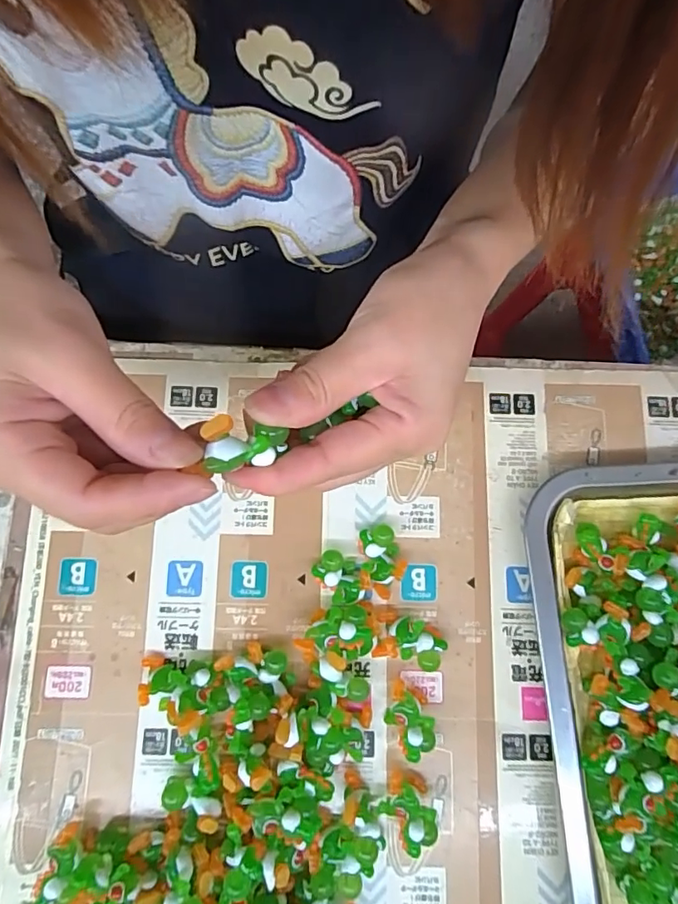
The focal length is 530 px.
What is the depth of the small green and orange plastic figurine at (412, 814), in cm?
26.8
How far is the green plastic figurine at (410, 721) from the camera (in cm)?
27.7
